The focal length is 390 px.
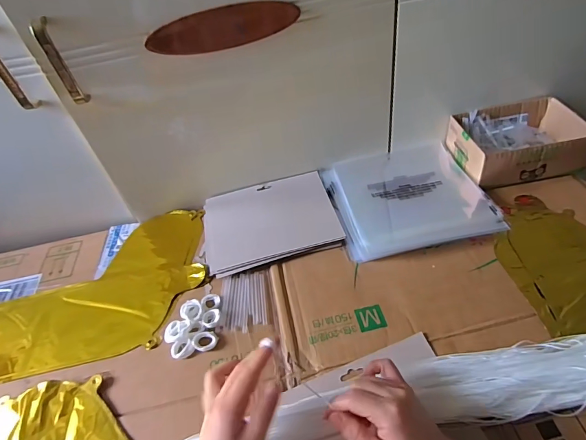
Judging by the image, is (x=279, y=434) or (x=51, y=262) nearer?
(x=279, y=434)

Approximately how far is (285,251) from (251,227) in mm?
75

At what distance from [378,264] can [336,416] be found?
0.806 feet

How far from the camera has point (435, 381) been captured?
0.400 meters

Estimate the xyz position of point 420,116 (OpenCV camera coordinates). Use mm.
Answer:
(227, -184, 678)

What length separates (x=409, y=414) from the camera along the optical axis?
12.94 inches

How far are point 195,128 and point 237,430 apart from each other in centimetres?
47.4

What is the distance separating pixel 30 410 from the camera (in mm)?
451

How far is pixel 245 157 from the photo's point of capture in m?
0.685

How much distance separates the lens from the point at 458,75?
66.4cm

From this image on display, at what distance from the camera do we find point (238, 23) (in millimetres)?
487

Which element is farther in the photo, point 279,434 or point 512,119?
point 512,119

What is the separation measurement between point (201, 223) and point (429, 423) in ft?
1.480

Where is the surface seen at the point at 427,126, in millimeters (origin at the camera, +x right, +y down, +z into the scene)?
(244, -168, 688)

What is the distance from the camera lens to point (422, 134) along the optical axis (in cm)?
68.8

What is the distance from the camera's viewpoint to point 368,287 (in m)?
0.514

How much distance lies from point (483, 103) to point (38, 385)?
80.5 cm

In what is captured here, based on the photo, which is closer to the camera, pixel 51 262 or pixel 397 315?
pixel 397 315

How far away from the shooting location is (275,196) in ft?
2.140

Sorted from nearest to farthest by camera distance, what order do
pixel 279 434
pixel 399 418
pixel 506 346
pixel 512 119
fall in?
pixel 399 418, pixel 279 434, pixel 506 346, pixel 512 119

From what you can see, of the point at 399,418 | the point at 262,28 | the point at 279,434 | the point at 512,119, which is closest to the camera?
the point at 399,418

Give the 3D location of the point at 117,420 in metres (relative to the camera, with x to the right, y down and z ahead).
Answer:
(-0.195, 0.223, 0.438)

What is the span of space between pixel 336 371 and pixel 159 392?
0.207 meters
